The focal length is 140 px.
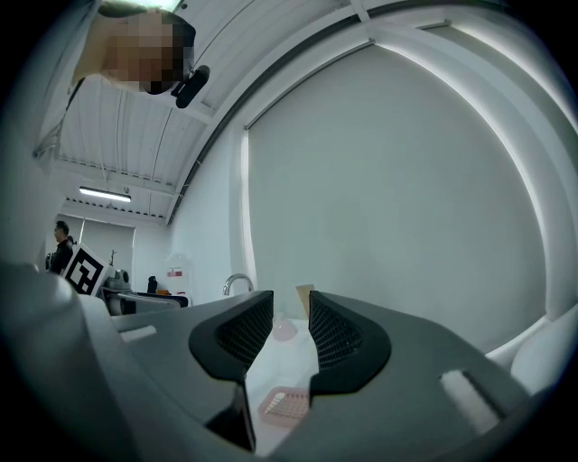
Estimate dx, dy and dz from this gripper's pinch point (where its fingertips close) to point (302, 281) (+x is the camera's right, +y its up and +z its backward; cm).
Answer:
(6.9, -21.3, -52.9)

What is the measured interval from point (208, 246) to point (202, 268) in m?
0.240

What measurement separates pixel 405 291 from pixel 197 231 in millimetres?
1723

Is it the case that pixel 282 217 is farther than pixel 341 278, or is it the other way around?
pixel 282 217

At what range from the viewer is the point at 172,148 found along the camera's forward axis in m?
1.557

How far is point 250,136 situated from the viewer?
125.1cm

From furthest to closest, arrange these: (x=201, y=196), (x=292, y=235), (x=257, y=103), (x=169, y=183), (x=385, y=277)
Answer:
(x=169, y=183)
(x=201, y=196)
(x=257, y=103)
(x=292, y=235)
(x=385, y=277)

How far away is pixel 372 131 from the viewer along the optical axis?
1.698 feet

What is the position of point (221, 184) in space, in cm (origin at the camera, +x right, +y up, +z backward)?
(-56.8, 36.0, -105.2)

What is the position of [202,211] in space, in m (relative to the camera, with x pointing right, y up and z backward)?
(-0.911, 0.166, -1.294)

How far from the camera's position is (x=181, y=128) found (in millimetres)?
1333

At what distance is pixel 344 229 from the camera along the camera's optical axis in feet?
1.814

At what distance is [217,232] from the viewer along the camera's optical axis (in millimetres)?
967

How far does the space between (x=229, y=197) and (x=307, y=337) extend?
94.3 centimetres

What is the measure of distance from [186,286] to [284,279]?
1399 mm

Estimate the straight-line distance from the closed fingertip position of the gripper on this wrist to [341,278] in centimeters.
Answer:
49.9

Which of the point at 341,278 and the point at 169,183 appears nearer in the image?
the point at 341,278

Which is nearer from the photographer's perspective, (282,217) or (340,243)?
(340,243)

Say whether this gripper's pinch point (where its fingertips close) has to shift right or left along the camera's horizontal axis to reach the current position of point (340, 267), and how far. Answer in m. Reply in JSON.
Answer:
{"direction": "right", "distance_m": 0.219}

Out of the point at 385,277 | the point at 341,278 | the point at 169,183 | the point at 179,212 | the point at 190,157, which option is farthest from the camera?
the point at 179,212

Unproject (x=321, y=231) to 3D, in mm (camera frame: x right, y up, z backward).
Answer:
(147, -19, -621)

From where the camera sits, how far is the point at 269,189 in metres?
0.898

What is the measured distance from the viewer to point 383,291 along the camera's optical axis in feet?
1.367

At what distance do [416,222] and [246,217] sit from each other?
0.977 meters

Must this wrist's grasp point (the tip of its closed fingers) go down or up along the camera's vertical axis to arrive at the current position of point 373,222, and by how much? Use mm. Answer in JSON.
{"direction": "up", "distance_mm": 72}

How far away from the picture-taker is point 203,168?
1.652 metres

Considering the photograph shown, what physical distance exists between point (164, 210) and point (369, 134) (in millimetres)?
4603
